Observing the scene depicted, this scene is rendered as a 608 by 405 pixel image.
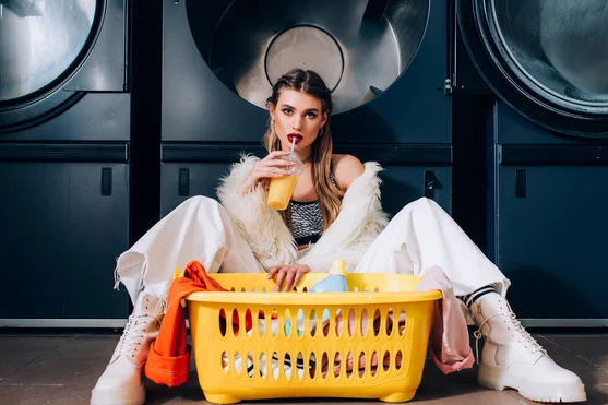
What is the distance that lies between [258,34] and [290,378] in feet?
4.00

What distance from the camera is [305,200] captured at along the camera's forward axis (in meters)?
1.61

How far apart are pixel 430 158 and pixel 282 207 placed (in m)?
0.47

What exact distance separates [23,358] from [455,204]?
1304 mm

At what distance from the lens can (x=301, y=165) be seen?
143 cm

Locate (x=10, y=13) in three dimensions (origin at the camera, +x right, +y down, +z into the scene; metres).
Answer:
(-0.78, -0.50, 1.66)

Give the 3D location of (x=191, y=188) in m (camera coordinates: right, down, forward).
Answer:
(-0.29, -0.04, 1.64)

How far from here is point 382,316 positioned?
1.05 metres

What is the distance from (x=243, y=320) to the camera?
1.04 metres

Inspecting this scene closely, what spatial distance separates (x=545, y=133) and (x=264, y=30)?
0.89 m

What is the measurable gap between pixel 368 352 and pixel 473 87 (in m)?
0.86

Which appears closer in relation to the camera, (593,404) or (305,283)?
(593,404)

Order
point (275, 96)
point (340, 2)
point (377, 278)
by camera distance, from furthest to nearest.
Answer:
point (340, 2) > point (275, 96) > point (377, 278)

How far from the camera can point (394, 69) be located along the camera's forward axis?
6.29 feet

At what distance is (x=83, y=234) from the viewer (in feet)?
5.41

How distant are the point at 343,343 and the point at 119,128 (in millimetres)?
914

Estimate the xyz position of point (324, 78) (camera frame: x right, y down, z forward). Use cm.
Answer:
(6, -39, 195)

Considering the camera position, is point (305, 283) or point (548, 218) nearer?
point (305, 283)

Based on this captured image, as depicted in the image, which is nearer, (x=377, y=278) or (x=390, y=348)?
(x=390, y=348)

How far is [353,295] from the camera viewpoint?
1.01 metres

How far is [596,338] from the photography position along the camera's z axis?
164 centimetres

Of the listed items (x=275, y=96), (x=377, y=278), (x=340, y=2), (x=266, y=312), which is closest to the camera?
(x=266, y=312)

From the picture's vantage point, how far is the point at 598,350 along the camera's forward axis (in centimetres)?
151
